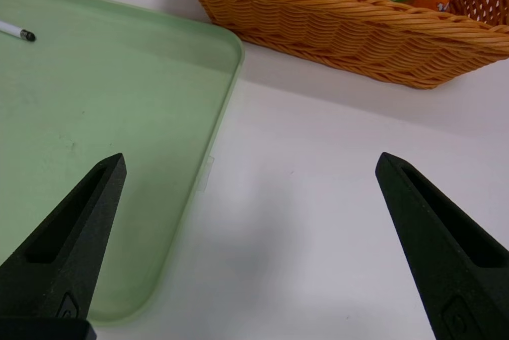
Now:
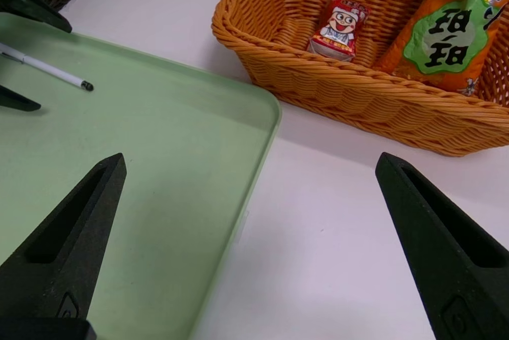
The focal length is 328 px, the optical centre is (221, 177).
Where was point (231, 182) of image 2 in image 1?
[193, 129]
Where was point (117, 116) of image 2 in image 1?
[64, 66]
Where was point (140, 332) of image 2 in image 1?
[101, 291]
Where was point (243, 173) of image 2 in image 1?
[205, 119]
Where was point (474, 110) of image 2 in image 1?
[445, 25]
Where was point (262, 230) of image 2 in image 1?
[228, 177]
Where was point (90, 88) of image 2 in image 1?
[31, 37]
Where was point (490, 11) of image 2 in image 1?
out of view
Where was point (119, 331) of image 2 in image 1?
hidden
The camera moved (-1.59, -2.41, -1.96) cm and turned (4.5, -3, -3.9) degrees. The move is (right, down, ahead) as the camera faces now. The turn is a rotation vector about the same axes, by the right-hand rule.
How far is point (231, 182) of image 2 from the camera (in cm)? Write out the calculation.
Same point in image 1: (193, 129)
Lens distortion: small
Without the rotation = (193, 129) rotated by (-4.5, 3, 3.9) degrees = (213, 154)
Shift in y = 154 - 182 = -28 px
Pixels from centre = 154 - 177 = -23 px
Depth = (focal length * move down - pixels from centre * move ahead) / shift = (328 * (-2.41) - (-23) * (-1.96)) / (-28) = (-790.48 - 45.08) / (-28) = -835.56 / (-28) = 29.8 cm
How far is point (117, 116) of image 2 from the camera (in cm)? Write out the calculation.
Same point in image 1: (64, 66)
Lens distortion: small
Without the rotation = (64, 66) rotated by (-4.5, 3, 3.9) degrees = (95, 87)
Shift in y = 87 - 116 = -29 px
Pixels from centre = 87 - 177 = -90 px
Depth = (focal length * move down - pixels from centre * move ahead) / shift = (328 * (-2.41) - (-90) * (-1.96)) / (-29) = (-790.48 - 176.4) / (-29) = -966.88 / (-29) = 33.3 cm
